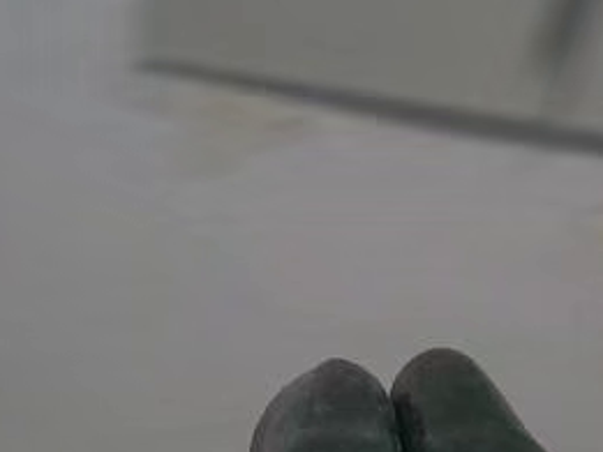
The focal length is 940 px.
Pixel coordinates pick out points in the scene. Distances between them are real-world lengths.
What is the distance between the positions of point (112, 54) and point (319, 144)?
0.122 meters

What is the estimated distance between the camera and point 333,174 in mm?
456

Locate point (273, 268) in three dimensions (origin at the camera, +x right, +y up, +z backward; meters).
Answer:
(-0.014, -0.022, -0.483)

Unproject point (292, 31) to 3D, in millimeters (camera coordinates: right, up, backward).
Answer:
(-4, 88, -447)

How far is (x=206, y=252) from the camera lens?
1.635 feet

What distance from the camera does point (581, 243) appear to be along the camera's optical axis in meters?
0.412

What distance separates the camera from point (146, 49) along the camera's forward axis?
48.5 centimetres

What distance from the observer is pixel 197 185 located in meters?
0.491

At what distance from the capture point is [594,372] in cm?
42.2

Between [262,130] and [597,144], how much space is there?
0.157m

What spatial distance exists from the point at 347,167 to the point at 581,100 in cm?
11.0

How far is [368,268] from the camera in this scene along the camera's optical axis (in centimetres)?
45.9

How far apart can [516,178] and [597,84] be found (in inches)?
2.03

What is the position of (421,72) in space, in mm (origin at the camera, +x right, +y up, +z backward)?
(52, 66, -424)

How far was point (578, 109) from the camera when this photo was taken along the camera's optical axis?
1.308ft

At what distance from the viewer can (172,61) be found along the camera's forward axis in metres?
0.480
